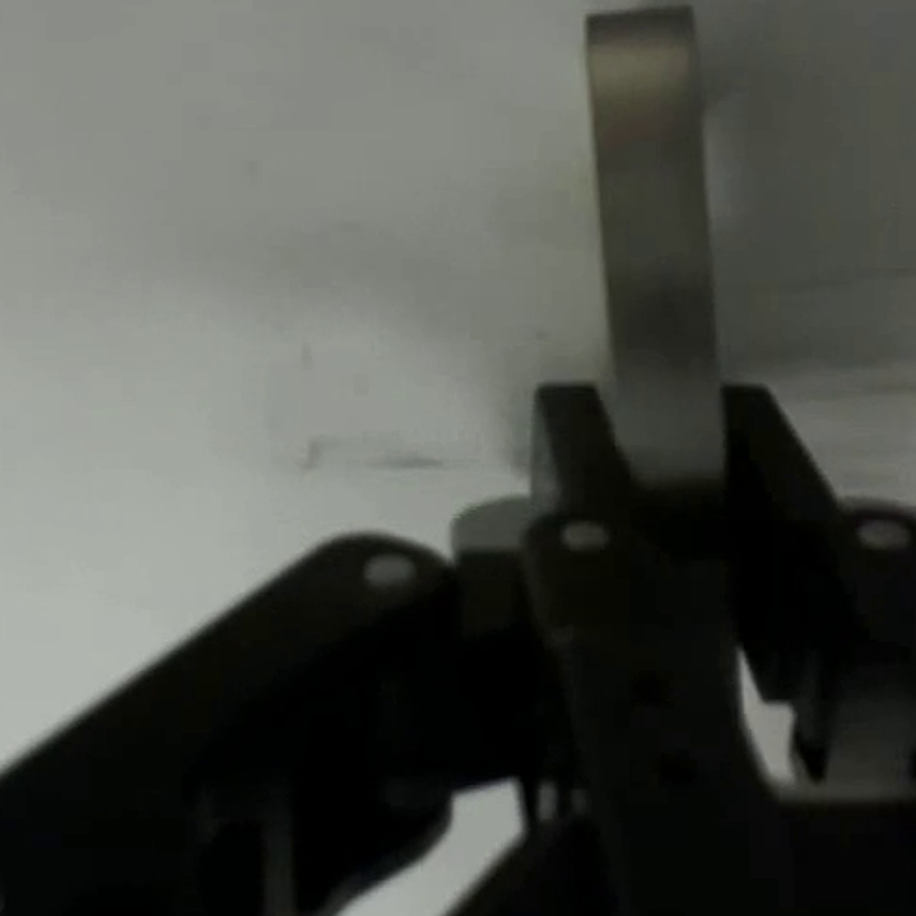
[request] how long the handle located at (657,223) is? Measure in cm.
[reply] Along its longest axis, the handle located at (657,223) measures 5.1 centimeters.
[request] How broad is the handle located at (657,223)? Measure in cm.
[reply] Edge to edge, the handle located at (657,223) spans 1.2 centimeters.
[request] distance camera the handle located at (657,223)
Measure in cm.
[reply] The estimated depth of the handle located at (657,223) from the camera is 14.9 centimeters.
